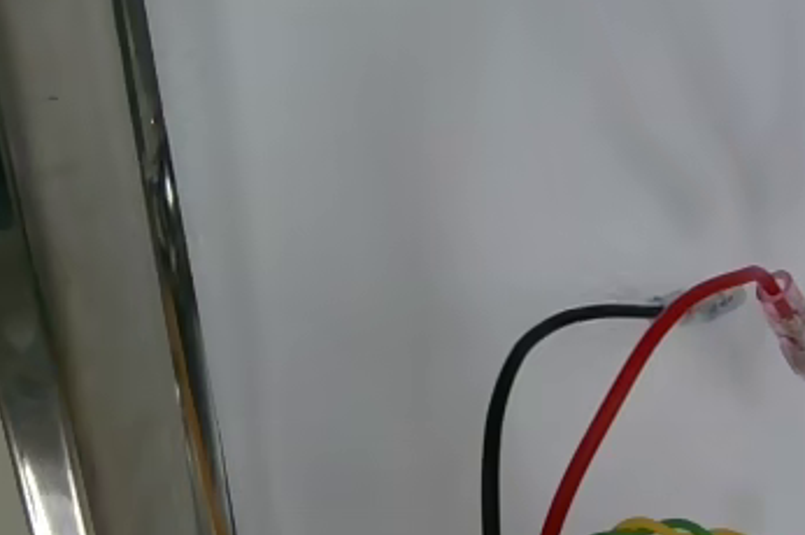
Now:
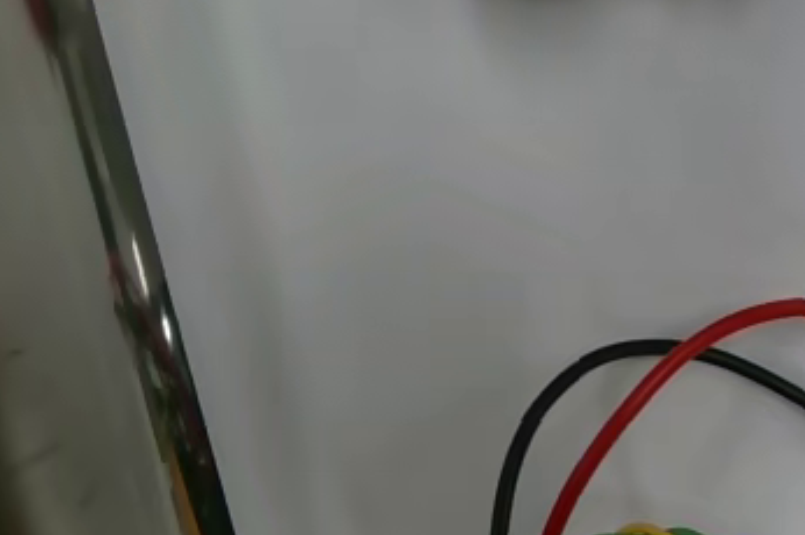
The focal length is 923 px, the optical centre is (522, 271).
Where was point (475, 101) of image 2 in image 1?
out of view
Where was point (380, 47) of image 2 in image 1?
out of view
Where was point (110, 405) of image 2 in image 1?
[108, 142]
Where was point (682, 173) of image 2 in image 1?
[526, 21]
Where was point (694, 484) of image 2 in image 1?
[519, 251]
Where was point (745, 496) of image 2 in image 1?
[555, 262]
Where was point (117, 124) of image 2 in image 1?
out of view
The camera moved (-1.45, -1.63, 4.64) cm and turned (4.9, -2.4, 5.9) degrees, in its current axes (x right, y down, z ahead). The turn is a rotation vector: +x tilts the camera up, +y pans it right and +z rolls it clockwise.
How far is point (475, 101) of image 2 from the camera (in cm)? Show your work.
Same point in image 1: out of view, so can't triangulate
Depth ≈ 10.2 cm
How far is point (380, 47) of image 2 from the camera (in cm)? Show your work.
Same point in image 1: out of view, so can't triangulate
Depth ≈ 10.2 cm
